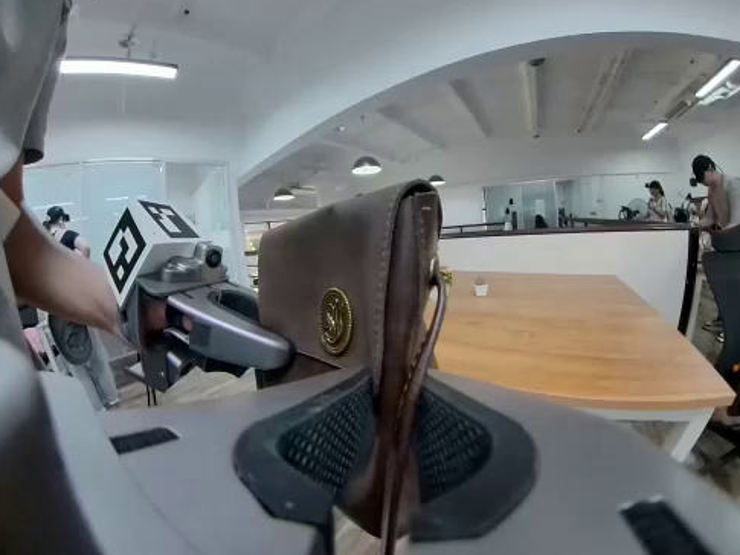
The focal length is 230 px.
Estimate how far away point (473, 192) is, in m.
6.499
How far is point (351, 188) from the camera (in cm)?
691.4
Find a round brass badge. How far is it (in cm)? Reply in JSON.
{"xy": [336, 319], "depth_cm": 11.0}
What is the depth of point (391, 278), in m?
0.083
